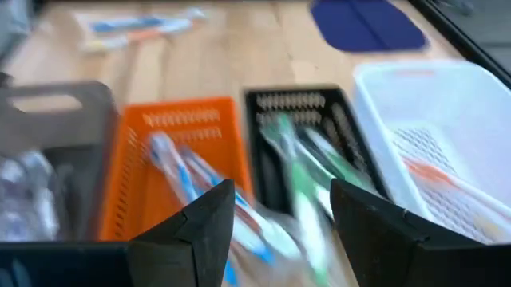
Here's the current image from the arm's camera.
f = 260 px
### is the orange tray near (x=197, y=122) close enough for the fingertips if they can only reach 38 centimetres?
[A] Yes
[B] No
[A] Yes

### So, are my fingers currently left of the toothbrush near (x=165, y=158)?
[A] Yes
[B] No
[B] No

